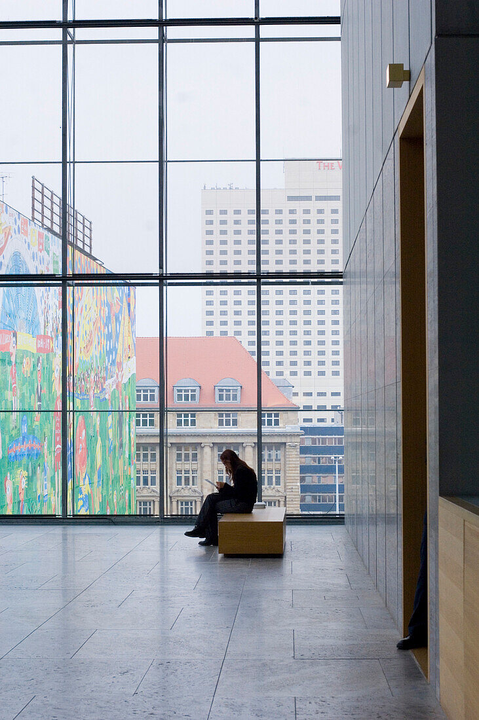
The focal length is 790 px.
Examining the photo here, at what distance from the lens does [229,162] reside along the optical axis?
1112 cm

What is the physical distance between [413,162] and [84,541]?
603cm

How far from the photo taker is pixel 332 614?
568cm

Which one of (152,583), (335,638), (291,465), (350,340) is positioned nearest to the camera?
(335,638)

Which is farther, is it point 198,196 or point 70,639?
point 198,196

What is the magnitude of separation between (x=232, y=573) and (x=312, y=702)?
3210 millimetres

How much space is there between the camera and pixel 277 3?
1120 centimetres

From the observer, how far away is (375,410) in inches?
262

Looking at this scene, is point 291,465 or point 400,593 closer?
point 400,593

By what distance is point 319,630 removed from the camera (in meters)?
5.28

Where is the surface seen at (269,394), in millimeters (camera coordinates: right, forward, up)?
(416, 10875, -475)

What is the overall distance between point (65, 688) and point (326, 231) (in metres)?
7.92

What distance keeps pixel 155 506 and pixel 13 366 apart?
2790mm

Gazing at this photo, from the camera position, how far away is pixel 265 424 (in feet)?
35.5

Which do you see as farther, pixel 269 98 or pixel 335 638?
pixel 269 98

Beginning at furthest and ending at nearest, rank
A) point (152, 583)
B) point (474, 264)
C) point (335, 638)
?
point (152, 583)
point (335, 638)
point (474, 264)

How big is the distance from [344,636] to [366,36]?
5.14m

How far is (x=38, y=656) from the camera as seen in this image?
4750 mm

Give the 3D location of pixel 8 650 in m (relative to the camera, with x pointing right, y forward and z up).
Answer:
(-1.42, 4.87, -1.79)

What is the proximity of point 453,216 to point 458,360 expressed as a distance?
2.33ft

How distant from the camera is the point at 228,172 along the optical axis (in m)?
11.1

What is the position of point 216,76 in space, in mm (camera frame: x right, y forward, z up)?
(-327, 11250, 4055)

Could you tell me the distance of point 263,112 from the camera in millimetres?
11125
